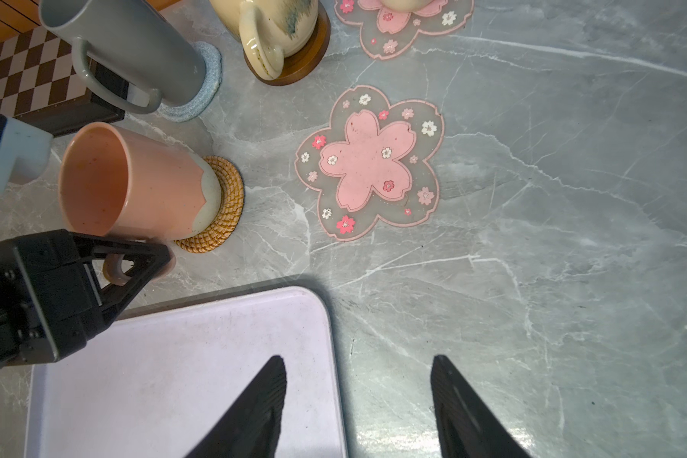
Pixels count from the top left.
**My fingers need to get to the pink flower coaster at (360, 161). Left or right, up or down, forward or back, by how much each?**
0.1 cm left, then 2.4 cm up, then 19.7 cm forward.

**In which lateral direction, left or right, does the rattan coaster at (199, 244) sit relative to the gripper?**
Left.

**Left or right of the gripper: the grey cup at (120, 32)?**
Left.

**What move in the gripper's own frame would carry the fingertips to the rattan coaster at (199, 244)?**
17.8 cm left, then 5.8 cm down, then 18.1 cm forward.

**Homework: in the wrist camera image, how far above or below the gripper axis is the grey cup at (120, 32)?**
13.1 cm up.

